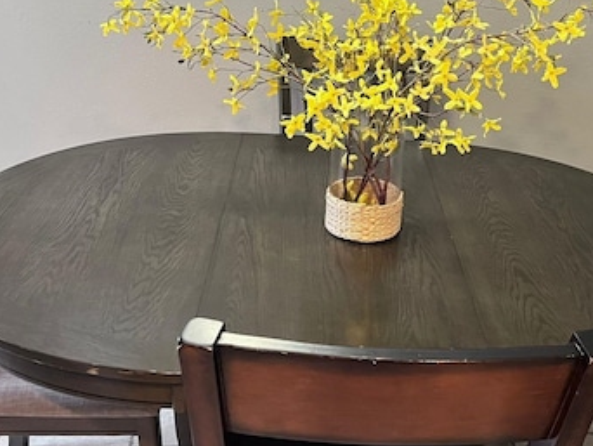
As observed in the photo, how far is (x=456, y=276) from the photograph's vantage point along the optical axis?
1334 mm

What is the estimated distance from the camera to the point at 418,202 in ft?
5.34

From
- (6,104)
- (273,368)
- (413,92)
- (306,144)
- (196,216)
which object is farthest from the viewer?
(6,104)

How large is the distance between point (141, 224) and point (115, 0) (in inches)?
38.5

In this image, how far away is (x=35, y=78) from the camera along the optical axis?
7.61 ft

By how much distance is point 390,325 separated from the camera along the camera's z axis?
1.19 m

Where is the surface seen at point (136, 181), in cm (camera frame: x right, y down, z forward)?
(-34, -9, 170)

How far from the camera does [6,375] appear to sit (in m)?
1.52

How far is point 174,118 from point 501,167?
1028 millimetres

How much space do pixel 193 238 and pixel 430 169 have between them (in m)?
0.62

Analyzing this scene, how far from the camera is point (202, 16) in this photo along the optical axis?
7.32ft

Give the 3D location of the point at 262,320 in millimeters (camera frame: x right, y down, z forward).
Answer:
(-50, 147, 1200)

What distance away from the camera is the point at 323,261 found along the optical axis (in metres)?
1.38

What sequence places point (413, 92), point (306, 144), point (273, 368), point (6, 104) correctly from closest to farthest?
point (273, 368)
point (413, 92)
point (306, 144)
point (6, 104)

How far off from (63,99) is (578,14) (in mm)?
1600

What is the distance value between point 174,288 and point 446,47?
1.91 ft

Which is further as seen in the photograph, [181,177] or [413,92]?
[181,177]

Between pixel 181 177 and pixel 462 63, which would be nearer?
pixel 462 63

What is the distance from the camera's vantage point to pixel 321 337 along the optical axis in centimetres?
116

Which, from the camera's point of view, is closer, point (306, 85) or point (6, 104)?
point (306, 85)

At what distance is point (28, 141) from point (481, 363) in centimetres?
193

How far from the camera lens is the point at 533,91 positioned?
2.35m

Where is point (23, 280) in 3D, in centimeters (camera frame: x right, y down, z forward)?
(-44, 9, 131)
